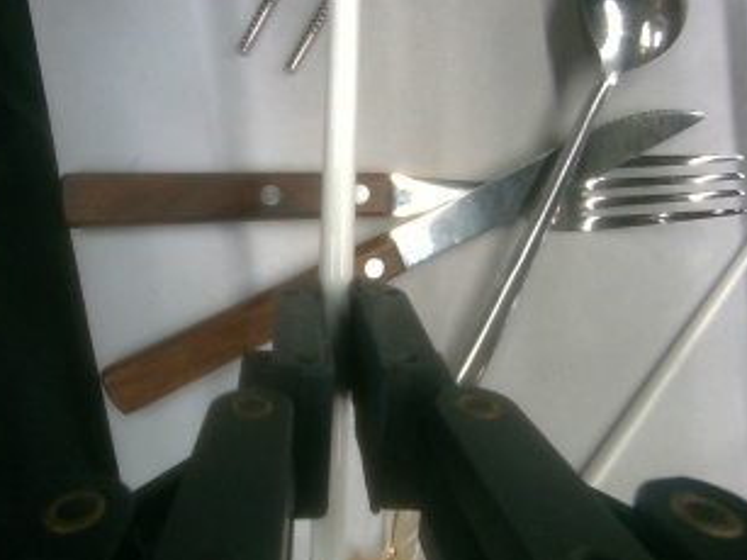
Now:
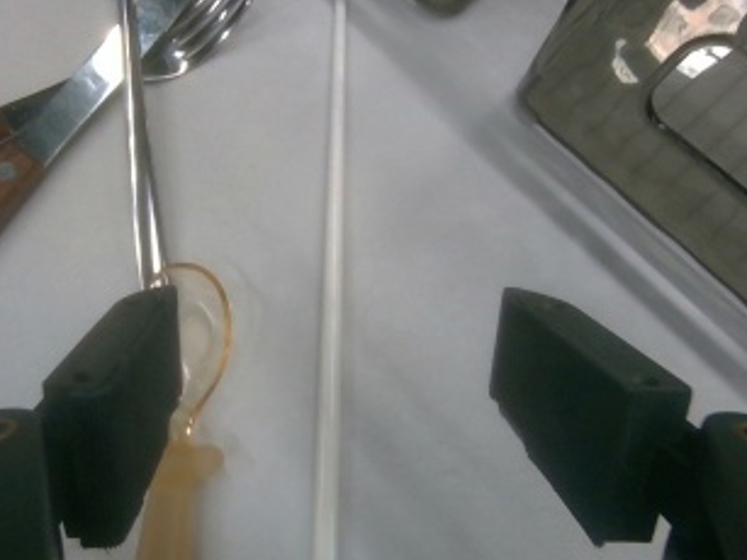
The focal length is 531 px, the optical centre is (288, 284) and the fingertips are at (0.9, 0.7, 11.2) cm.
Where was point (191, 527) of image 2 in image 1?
out of view
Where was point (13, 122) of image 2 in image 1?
[398, 206]
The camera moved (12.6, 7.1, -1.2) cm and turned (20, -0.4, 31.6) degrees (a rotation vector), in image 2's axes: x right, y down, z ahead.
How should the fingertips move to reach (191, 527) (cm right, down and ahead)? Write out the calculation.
Match in image 1: out of view, so can't triangulate
Depth ≈ 14.1 cm
Right of the camera = (x − centre x) × depth ÷ focal length = (191 − 288) × 14.1 ÷ 531 = -2.6 cm
Down from the camera = (y − centre y) × depth ÷ focal length = (527 − 284) × 14.1 ÷ 531 = 6.5 cm
From the fingertips = (right, down, depth) − fingertips = (-2.6, 6.5, 14.1) − (0.9, 0.7, 11.2) = (-3.5, 5.8, 2.9) cm
Between the fingers? no
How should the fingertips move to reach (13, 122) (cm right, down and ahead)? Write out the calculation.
Match in image 1: (398, 206)
Lens distortion: small
Corrected for the turn = (398, 206) rotated by (-20, 0.4, -31.6) degrees = (394, 337)
Disparity in x = 394 − 13 = 381 px
Pixels from centre = 394 − 288 = 106 px
Depth = (focal length × move right − pixels from centre × move ahead) ÷ disparity = (531 × 12.6 − 106 × (-1.2)) ÷ 381 = (6690.6 − (-127.2)) ÷ 381 = 6817.8 ÷ 381 = 17.9 cm
Right of the camera = (x − centre x) × depth ÷ focal length = (13 − 288) × 17.9 ÷ 531 = -9.3 cm
Down from the camera = (y − centre y) × depth ÷ focal length = (122 − 284) × 17.9 ÷ 531 = -5.5 cm
From the fingertips = (right, down, depth) − fingertips = (-9.3, -5.5, 17.9) − (0.9, 0.7, 11.2) = (-10.2, -6.2, 6.7) cm
Between the fingers? no
